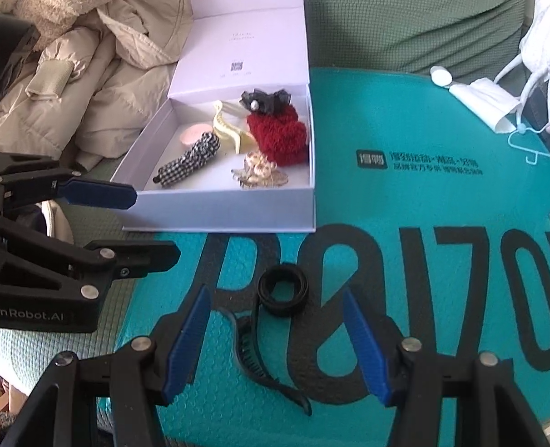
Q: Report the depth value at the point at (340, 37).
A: 52 cm
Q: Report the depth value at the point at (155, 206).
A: 26 cm
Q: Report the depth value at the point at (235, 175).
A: 30 cm
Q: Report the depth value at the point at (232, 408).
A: 18 cm
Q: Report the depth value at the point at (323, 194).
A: 31 cm
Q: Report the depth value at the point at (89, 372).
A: 6 cm
